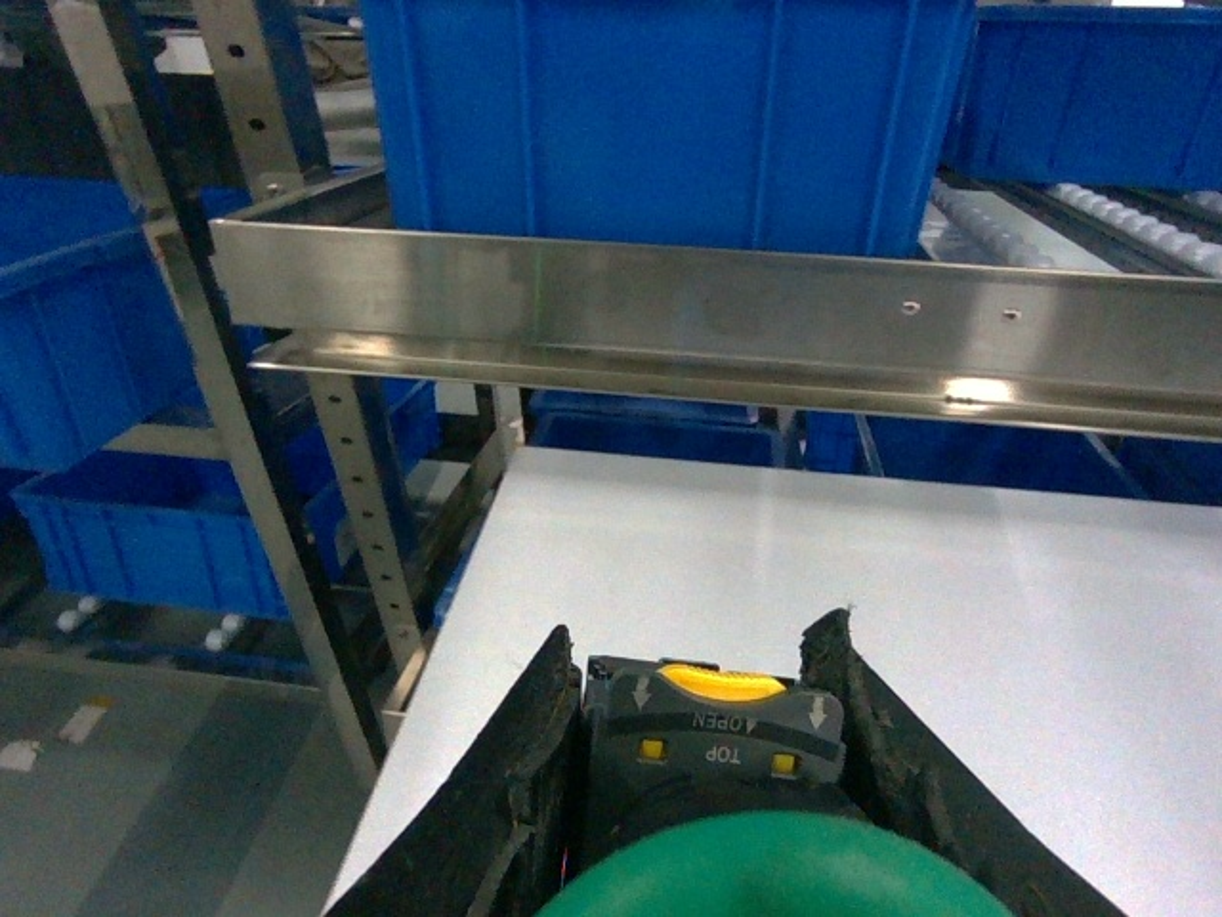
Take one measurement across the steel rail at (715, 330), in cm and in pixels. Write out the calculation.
Actual size ≈ 10.1 cm
Opposite edges: (711, 400), (721, 248)
Apparent size = √((721 - 711)² + (400 - 248)²) = 152 px
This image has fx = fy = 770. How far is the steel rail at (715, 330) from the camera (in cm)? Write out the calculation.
Depth = focal length · actual size / apparent size = 770 · 10.1 / 152 = 51.2 cm
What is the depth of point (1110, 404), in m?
0.507
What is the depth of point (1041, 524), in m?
0.539
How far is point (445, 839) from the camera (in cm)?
6.5
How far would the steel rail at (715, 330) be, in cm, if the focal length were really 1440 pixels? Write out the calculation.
Depth = focal length · actual size / apparent size = 1440 · 10.1 / 152 = 95.7 cm
